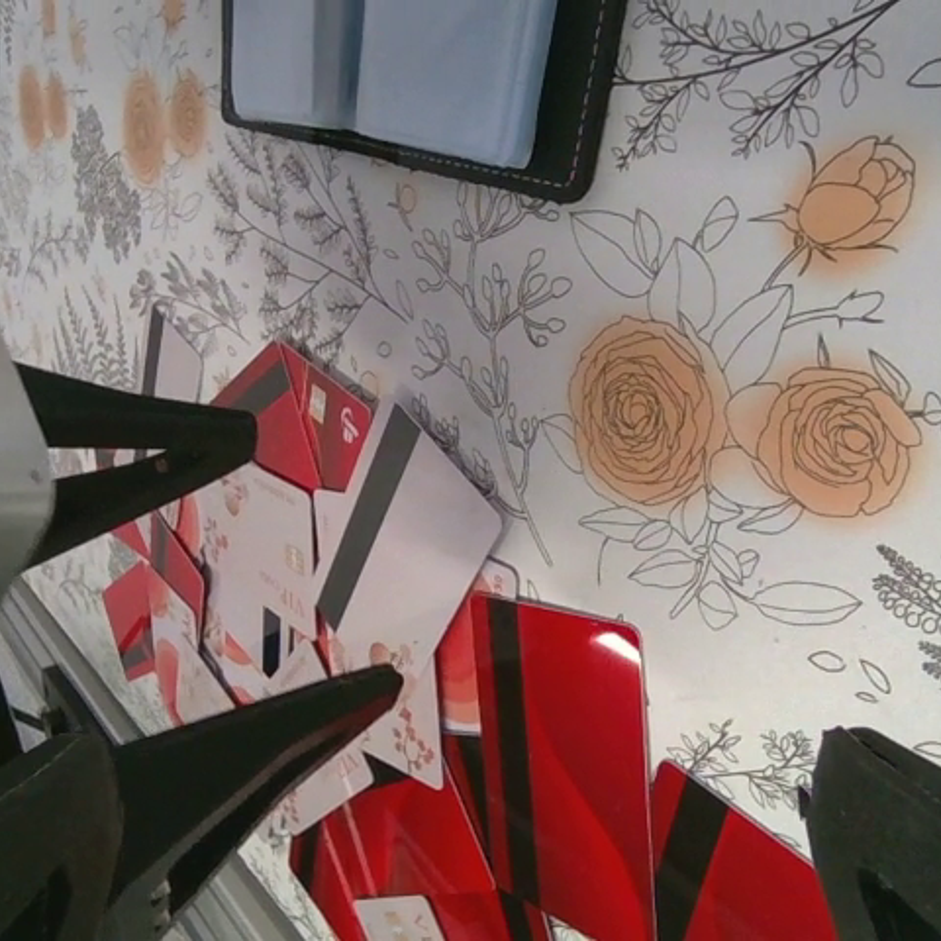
Does moving the gripper forward 7 inches result in the fingertips passing the black cover at (557, 175)?
a. Yes b. No

a.

Assuming the fingertips can cover 3 inches in a straight line, is the card holder at (489, 93) too far for them to reach?
a. Yes b. No

a.

with the black cover at (557, 175) stationary, does the gripper need to move left to line up with it?
a. Yes b. No

b.

